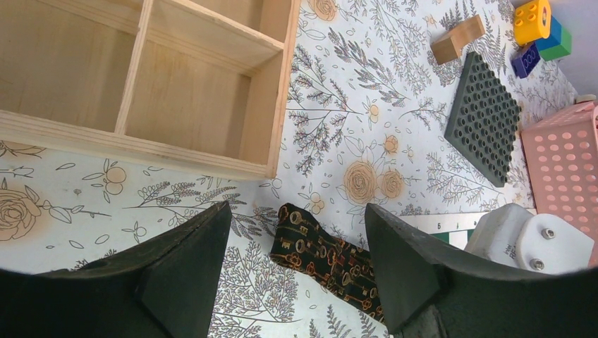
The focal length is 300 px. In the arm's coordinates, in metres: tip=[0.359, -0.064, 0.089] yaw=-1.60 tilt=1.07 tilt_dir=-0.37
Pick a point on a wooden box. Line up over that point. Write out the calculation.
Wooden box: pixel (173, 67)
Where the gripper would land: (238, 207)
Error right in the picture ~ -0.050 m
Error up in the picture ~ 0.091 m
Picture right, in the arm's axes = (cos(yaw), sin(yaw)) = (cos(-1.60), sin(-1.60)) = (-0.029, -1.000)
Picture up, in the arm's axes = (-sin(yaw), cos(yaw)) = (1.000, -0.029)
Move = error right * picture right + error up * picture up = -0.050 * (-0.029, -1.000) + 0.091 * (1.000, -0.029) = (0.092, 0.047) m
Target = tip + move = (0.359, -0.064) + (0.092, 0.047) = (0.451, -0.017) m
Distance to move = sqrt(0.092**2 + 0.047**2) = 0.103 m
Lined up before the move (within 0.02 m)? 0.103 >= 0.02, so no
